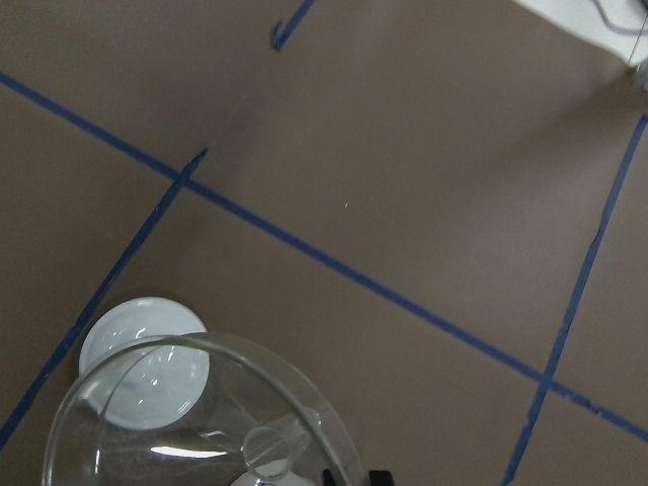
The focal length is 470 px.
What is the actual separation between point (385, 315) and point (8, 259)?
328 millimetres

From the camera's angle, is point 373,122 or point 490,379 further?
point 373,122

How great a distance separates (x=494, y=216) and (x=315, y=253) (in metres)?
0.172

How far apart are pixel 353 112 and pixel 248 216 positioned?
142 millimetres

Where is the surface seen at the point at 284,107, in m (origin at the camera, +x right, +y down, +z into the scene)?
(-0.038, -0.130, 0.445)

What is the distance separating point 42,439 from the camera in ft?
1.218

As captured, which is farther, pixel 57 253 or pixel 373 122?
pixel 373 122

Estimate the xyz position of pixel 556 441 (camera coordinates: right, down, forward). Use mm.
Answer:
(199, 169, 402)

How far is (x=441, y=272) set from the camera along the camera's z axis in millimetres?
425

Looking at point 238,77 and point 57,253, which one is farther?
point 238,77

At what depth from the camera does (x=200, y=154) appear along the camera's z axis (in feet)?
1.412

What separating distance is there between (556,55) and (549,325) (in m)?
0.279

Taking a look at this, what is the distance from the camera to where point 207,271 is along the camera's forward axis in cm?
40.9

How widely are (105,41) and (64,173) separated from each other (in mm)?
133

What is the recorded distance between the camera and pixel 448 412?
0.398 meters

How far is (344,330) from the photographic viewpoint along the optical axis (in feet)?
1.336

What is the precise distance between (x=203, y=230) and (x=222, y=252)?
0.027 metres

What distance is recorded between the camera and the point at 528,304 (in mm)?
423

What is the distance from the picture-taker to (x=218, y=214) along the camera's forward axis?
1.378 feet

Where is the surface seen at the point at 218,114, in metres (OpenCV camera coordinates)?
(-0.099, -0.121, 0.438)

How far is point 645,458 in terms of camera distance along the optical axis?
405 mm
